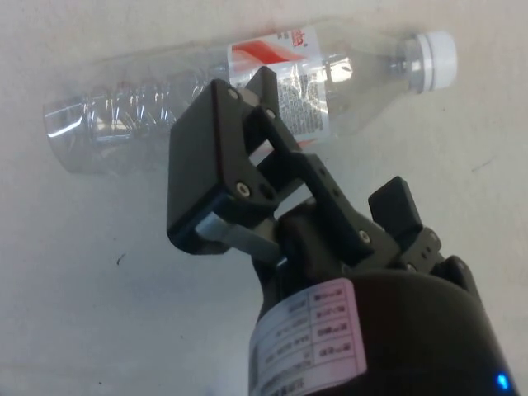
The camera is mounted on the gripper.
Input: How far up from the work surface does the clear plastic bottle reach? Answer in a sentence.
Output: Its top is 6.7cm up.
